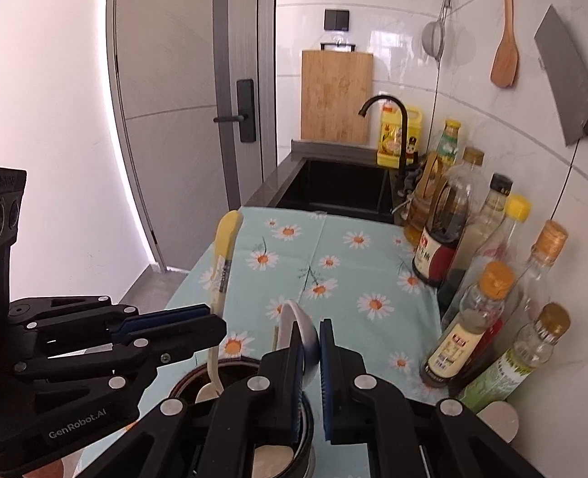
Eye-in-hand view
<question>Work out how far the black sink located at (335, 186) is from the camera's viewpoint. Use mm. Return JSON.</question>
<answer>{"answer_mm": 1049}</answer>
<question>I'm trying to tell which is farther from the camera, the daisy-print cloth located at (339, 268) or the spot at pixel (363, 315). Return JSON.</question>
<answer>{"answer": "daisy-print cloth located at (339, 268)"}</answer>
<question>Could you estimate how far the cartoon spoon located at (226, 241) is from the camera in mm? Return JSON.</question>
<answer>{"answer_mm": 137}</answer>
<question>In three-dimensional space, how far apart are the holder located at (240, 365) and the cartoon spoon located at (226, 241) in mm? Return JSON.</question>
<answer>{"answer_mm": 113}</answer>
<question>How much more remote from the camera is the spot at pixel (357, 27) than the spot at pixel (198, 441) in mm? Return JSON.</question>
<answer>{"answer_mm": 694}</answer>
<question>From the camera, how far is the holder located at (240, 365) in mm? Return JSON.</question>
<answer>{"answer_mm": 196}</answer>
